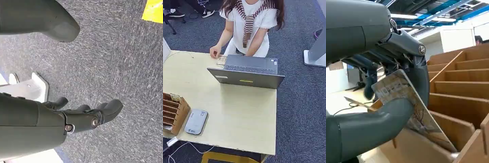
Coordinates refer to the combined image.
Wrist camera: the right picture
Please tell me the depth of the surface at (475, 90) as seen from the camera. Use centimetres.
About 14.6 centimetres

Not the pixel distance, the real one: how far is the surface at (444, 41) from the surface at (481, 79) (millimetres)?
About 416 millimetres

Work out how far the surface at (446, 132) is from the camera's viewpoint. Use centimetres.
About 12.5 centimetres

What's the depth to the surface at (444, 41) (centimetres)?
About 54.6 centimetres

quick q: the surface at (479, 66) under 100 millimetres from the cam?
Nope

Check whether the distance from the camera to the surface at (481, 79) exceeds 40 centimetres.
Nope

